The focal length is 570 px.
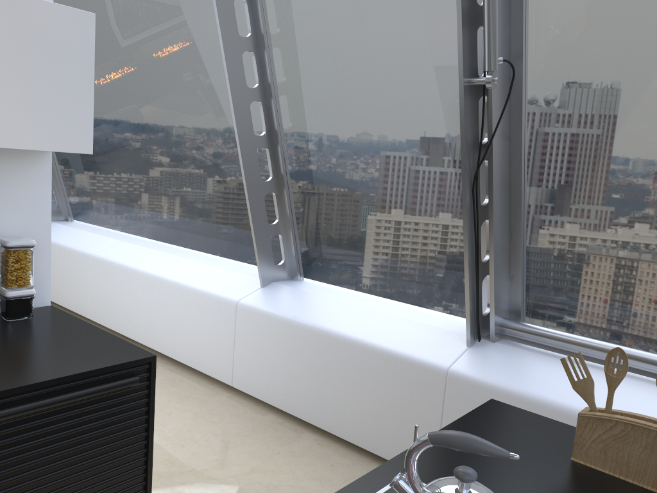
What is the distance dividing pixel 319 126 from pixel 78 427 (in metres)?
2.21

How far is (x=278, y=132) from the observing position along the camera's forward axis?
365cm

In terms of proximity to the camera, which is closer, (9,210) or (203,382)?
(9,210)

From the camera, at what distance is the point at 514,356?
273 centimetres

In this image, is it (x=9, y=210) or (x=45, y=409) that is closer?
(x=45, y=409)

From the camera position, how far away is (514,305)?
9.62 feet

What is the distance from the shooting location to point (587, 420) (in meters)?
1.42

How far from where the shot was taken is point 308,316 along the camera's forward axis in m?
3.37

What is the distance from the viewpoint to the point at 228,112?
3.94 metres

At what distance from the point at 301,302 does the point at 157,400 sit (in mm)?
1107

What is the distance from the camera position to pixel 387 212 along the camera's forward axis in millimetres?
3308

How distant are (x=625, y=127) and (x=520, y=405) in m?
1.25

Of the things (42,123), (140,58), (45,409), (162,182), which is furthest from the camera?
(162,182)

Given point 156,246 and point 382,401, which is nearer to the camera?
point 382,401

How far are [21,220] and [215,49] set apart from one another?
77.6 inches

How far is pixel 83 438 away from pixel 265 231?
213cm

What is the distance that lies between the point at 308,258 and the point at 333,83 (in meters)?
1.21

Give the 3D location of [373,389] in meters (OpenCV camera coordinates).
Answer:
(0.24, 0.75, 3.00)

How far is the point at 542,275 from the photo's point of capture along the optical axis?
2.80m

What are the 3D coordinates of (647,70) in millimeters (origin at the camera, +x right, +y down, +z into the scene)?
(1247, -685, 2223)

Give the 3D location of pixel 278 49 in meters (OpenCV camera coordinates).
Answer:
(-0.30, -1.19, 3.44)

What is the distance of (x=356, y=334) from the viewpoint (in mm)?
3118

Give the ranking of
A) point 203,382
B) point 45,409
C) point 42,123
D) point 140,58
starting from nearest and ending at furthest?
point 45,409, point 42,123, point 203,382, point 140,58
